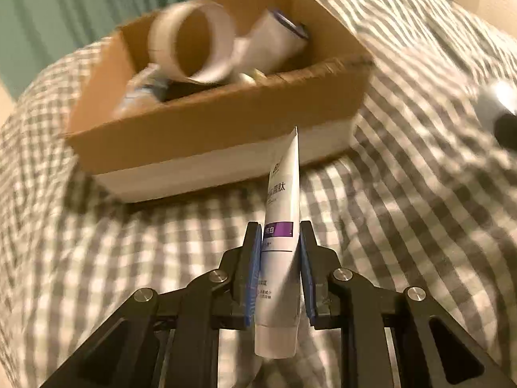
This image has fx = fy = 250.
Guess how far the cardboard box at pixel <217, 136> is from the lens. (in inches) approximately 5.8 inches
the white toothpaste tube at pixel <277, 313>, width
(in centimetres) approximately 1.6 centimetres
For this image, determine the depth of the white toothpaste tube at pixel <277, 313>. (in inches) approximately 3.5 inches
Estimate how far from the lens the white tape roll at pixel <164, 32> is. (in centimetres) approximately 15.4 centimetres
